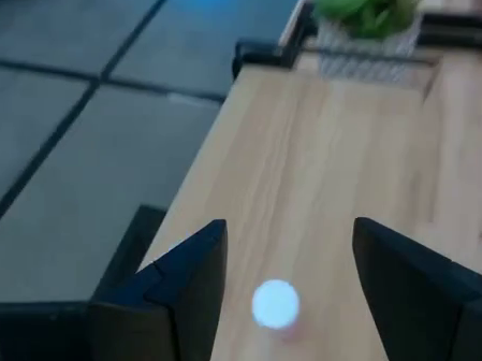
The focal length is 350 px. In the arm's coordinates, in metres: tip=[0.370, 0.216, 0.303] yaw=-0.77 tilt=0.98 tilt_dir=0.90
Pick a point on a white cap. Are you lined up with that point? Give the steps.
White cap: pixel (274, 299)
Spot straight below the gripper: (309, 337)
Error right in the picture ≈ -0.017 m
Error up in the picture ≈ 0.009 m
Picture right, in the arm's axes = (cos(yaw), sin(yaw)) = (cos(-0.77), sin(-0.77)) = (0.718, -0.696)
Picture up, in the arm's axes = (-sin(yaw), cos(yaw)) = (0.696, 0.718)
Move = error right × picture right + error up × picture up = -0.017 × (0.718, -0.696) + 0.009 × (0.696, 0.718) = (-0.006, 0.018) m
Target = tip + move = (0.370, 0.216) + (-0.006, 0.018) = (0.364, 0.234) m
Length of the move = √((-0.006)² + 0.018²) = 0.019 m
Lined up (within 0.02 m)? 0.019 < 0.02, so yes
